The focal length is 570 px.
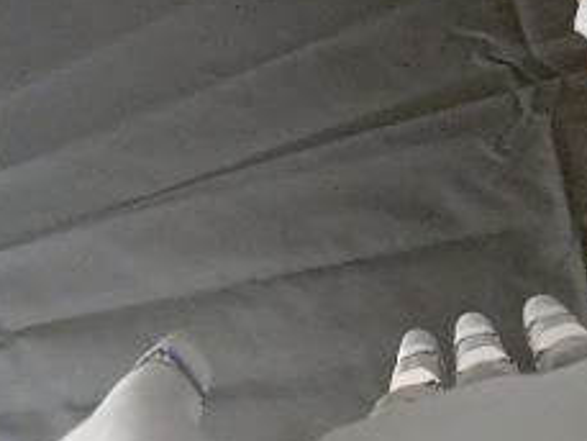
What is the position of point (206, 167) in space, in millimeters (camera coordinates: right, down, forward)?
(-71, -39, 477)

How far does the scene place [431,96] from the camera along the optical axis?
1.390 feet

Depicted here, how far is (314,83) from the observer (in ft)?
1.49

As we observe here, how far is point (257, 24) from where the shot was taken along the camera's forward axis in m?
0.48

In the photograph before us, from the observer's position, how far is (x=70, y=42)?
0.54 meters

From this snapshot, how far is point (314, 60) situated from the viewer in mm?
457

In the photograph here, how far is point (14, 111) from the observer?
54.8 cm

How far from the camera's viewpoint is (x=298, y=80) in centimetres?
45.9

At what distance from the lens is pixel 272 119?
1.519 ft

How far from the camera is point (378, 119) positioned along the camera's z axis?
0.43 meters
